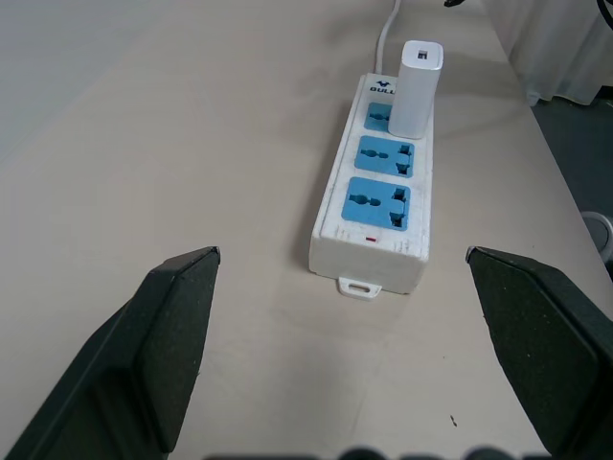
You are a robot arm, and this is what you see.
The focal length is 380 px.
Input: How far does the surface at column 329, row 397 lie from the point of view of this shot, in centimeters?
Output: 17.5 cm.
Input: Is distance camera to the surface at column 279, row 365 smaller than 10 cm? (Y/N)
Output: N.
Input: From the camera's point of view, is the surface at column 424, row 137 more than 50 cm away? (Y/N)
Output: N.
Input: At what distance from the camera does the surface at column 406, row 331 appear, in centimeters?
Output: 19.7 cm.
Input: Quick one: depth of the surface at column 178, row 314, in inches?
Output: 2.9 in.
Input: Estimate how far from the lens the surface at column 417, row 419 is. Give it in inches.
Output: 6.7 in.
